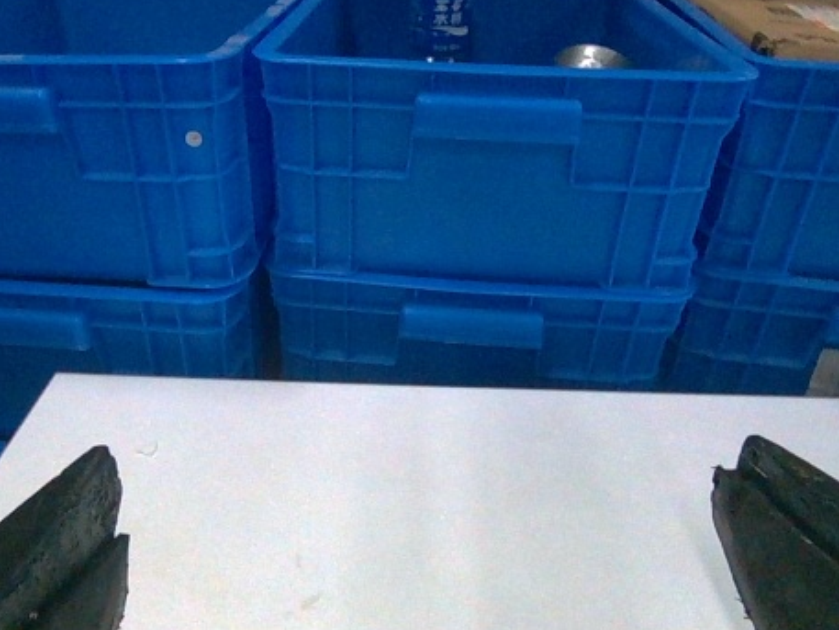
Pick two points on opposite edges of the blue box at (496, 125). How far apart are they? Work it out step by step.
Actual span ≈ 29.1 cm
Edge pixels: (274, 121), (726, 131)
Span in pixels = √((726 - 274)² + (131 - 121)²) = 452 px
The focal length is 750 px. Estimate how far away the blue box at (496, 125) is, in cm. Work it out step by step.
Distance = focal length · actual span / span in pixels = 750 · 29.1 / 452 = 48.3 cm
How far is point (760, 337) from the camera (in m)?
0.579
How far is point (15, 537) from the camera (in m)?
0.080
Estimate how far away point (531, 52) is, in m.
0.842
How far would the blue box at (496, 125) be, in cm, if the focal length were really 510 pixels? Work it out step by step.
Distance = focal length · actual span / span in pixels = 510 · 29.1 / 452 = 32.8 cm
